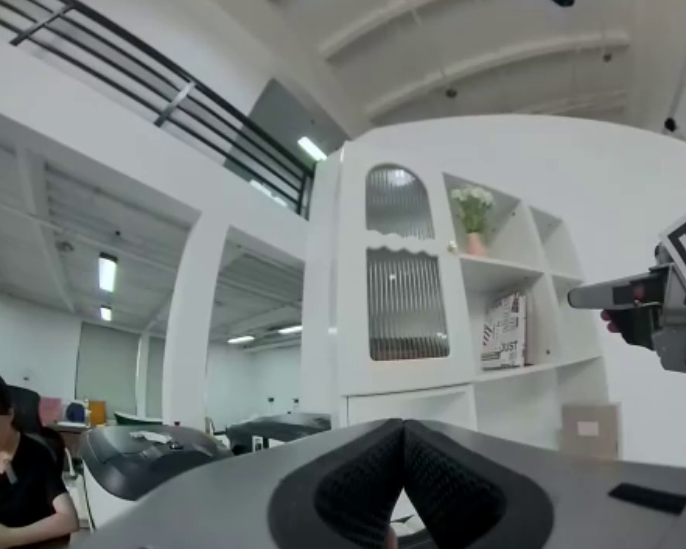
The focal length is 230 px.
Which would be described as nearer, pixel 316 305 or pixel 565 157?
pixel 565 157

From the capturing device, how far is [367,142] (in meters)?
2.378

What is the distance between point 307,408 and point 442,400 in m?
1.607

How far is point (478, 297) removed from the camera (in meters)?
0.802

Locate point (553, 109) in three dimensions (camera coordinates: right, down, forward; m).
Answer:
(3.891, -3.546, 3.069)

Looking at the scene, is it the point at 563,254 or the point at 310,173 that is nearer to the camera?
the point at 563,254

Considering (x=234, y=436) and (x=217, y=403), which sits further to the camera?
(x=217, y=403)

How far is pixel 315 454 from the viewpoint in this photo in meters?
0.071

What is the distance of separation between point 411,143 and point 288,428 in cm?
230.1

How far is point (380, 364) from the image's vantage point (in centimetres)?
41.7

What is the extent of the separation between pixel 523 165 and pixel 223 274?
3.255 meters

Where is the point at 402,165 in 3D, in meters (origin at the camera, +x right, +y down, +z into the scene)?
(0.158, -0.318, 0.642)

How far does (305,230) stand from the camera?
96.22 inches

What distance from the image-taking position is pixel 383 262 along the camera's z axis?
50.7cm

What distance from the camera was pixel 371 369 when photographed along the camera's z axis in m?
0.412

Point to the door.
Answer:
(408, 300)

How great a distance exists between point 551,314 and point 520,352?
0.179 meters

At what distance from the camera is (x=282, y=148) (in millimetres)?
2675
